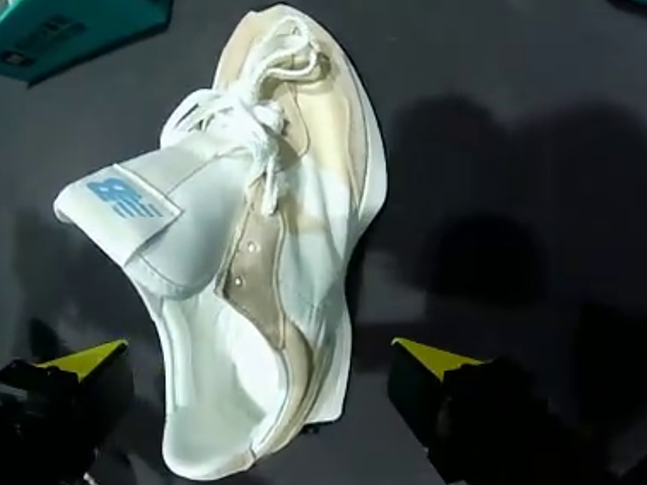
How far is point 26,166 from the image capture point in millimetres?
411

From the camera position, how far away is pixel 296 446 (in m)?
0.257

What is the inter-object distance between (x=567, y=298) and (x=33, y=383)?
0.255 metres

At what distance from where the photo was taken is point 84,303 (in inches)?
13.84

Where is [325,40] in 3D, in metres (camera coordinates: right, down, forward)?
(0.005, -0.119, 0.191)

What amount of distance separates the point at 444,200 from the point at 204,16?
0.876 feet

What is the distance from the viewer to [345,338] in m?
0.230

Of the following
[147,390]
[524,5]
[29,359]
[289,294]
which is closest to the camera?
[289,294]

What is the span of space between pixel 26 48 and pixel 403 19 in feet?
1.458

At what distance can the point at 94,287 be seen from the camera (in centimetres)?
34.1

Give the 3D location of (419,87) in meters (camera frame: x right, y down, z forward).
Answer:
(0.066, -0.099, 0.217)

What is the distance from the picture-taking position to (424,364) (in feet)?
0.301

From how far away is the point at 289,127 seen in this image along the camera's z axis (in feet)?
0.582

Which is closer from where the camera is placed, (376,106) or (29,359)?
(376,106)

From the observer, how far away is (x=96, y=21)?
0.876 feet

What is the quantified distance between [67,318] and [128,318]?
0.137 metres

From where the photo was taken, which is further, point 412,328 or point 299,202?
point 412,328

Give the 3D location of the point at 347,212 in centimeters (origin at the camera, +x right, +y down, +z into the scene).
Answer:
(1.3, -1.6, 19.2)

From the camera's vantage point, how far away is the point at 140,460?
1.084 ft

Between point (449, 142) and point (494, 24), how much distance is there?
9.3 cm

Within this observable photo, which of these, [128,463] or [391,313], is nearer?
[391,313]

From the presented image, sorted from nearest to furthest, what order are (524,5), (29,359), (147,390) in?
(524,5)
(147,390)
(29,359)

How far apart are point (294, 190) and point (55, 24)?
0.347 meters
